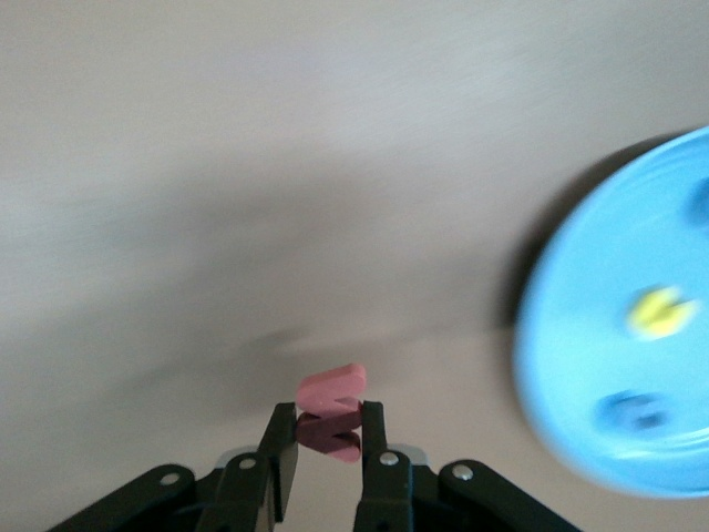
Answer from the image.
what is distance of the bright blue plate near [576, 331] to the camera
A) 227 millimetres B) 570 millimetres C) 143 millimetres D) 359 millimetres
A
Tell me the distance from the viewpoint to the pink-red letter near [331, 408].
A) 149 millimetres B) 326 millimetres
A
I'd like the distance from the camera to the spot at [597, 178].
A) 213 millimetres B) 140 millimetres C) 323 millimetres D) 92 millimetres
A
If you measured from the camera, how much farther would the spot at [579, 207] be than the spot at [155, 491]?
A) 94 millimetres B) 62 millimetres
A
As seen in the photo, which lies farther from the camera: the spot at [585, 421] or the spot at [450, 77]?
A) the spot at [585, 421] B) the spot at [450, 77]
A
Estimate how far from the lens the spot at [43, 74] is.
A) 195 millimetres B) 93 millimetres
A
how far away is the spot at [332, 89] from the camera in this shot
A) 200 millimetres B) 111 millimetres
A
